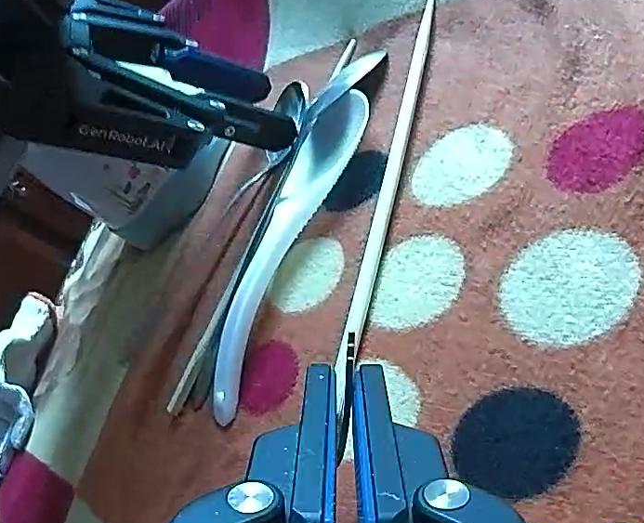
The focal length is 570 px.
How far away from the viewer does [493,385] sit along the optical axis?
0.137 m

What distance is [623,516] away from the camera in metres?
0.098

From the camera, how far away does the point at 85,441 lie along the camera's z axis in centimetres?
29.2

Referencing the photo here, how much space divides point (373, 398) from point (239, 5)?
0.320 metres

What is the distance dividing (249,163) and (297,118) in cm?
4.1

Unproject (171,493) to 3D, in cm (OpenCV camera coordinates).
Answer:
(-6.1, 9.4, 21.4)

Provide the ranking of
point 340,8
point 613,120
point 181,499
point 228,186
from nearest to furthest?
point 613,120, point 181,499, point 340,8, point 228,186

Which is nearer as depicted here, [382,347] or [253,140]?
[382,347]

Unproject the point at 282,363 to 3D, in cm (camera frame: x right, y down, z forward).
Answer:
(-1.4, 3.6, 20.2)

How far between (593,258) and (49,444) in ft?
1.106

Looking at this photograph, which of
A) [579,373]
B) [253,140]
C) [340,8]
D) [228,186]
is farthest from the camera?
[228,186]

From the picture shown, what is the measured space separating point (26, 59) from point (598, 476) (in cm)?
20.9

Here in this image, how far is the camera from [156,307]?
0.299 m

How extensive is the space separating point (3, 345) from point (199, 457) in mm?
252

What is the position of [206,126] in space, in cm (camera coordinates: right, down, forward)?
(-4.4, -5.1, 21.2)

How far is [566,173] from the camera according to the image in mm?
149

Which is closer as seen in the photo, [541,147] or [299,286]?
[541,147]

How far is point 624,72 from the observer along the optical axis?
14.5 cm

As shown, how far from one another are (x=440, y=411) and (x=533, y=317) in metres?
0.034

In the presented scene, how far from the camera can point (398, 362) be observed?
163 mm

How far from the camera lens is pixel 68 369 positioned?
0.361 m

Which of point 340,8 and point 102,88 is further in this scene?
point 340,8

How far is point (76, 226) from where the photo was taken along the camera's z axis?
86.6cm
